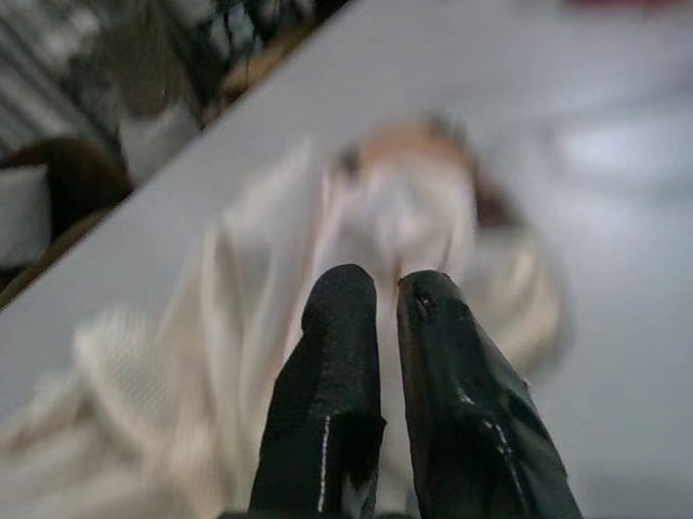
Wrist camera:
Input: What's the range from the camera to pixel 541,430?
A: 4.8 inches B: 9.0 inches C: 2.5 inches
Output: C
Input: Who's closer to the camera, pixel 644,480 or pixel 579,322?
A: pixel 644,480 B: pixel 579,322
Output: A
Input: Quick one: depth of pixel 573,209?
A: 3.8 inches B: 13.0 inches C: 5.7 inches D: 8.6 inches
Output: D
